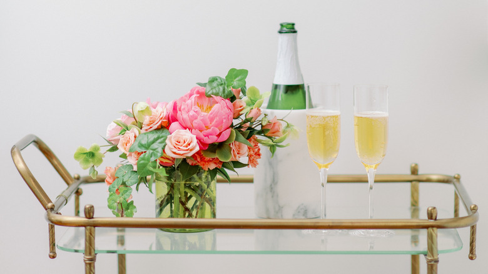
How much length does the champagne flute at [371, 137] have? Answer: 0.23 meters
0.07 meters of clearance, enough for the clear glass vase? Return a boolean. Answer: false
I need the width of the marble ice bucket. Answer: 0.10 meters
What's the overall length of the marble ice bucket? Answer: 0.17 meters
